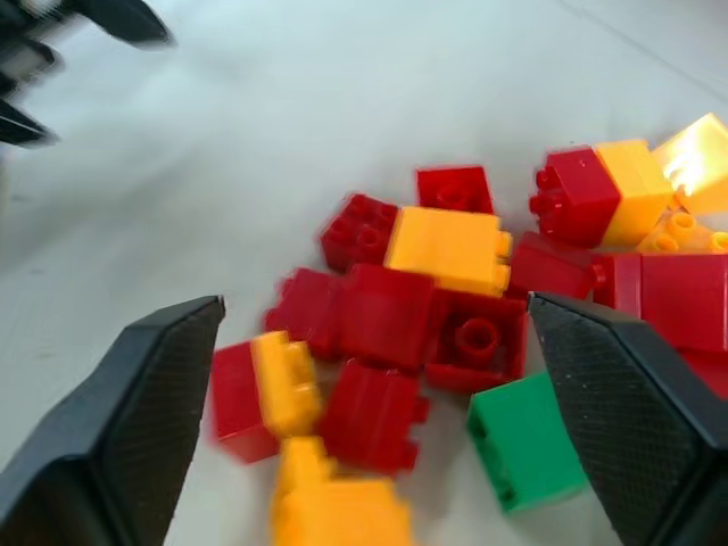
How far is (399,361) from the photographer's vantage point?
144 mm

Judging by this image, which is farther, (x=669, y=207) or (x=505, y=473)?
(x=669, y=207)

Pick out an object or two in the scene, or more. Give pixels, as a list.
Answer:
- green block (526, 444)

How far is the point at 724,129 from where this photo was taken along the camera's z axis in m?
0.182

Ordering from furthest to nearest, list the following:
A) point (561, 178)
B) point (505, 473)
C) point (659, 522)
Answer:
point (561, 178) > point (505, 473) > point (659, 522)

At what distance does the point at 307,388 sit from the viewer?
5.41 inches

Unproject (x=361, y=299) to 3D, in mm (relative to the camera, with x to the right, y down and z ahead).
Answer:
(1, 10, 156)

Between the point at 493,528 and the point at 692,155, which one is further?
the point at 692,155

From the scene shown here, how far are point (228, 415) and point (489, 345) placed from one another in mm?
84

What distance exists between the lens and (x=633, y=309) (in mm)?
145

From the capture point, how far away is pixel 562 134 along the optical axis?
228 mm

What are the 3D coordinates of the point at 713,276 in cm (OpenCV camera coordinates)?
(11.2, 0.2, 14.0)

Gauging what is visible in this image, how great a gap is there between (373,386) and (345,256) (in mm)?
63

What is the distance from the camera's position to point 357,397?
0.459ft

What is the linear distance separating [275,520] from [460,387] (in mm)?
70

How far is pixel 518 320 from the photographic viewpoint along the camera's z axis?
0.150m

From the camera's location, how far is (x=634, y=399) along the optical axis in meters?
0.066

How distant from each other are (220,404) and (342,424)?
0.123ft
